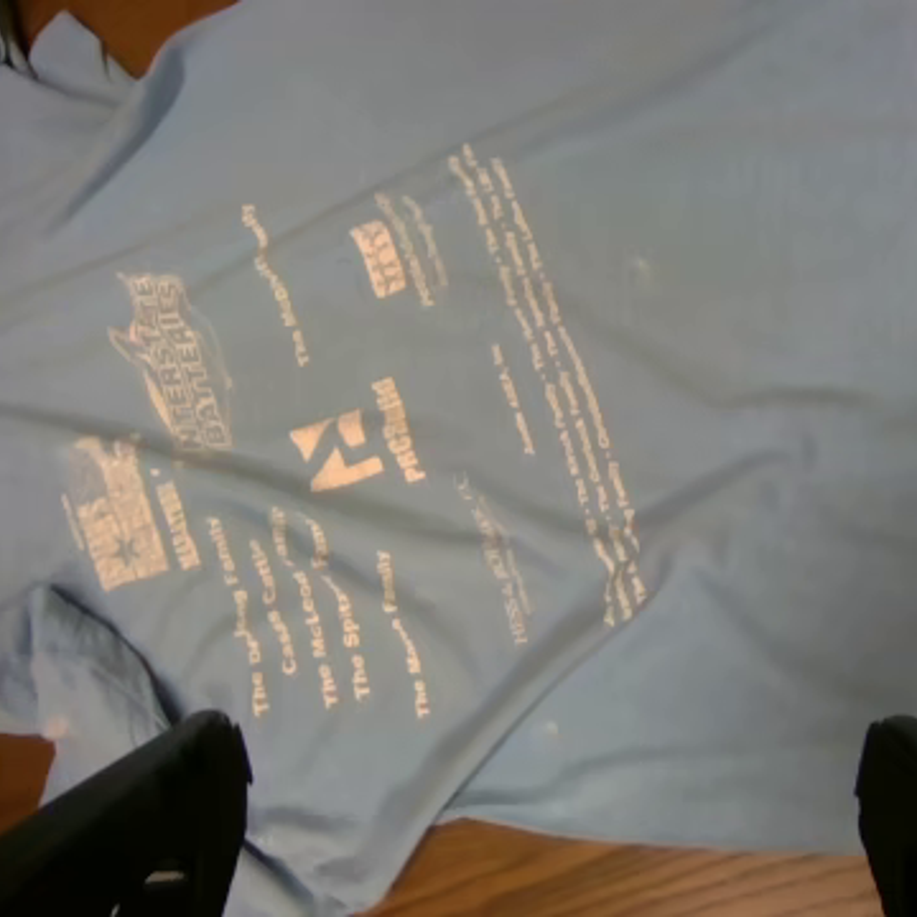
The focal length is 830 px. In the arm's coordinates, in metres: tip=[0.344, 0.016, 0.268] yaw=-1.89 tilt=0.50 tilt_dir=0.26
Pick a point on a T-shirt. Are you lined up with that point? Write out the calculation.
T-shirt: pixel (554, 396)
Spot straight below the gripper: (733, 527)
Gap right in the image ≈ -0.081 m
Gap up in the image ≈ 0.057 m
Image right, in the arm's axes = (cos(yaw), sin(yaw)) = (cos(-1.89), sin(-1.89)) = (-0.314, -0.949)
Image up, in the arm's axes = (-sin(yaw), cos(yaw)) = (0.949, -0.314)
Move = gap right × image right + gap up × image up = -0.081 × (-0.314, -0.949) + 0.057 × (0.949, -0.314) = (0.080, 0.059) m
Target = tip + move = (0.344, 0.016) + (0.080, 0.059) = (0.424, 0.075) m
Distance to move = √(0.080² + 0.059²) = 0.099 m
Lined up (within 0.02 m)? 0.099 ≥ 0.02, so no
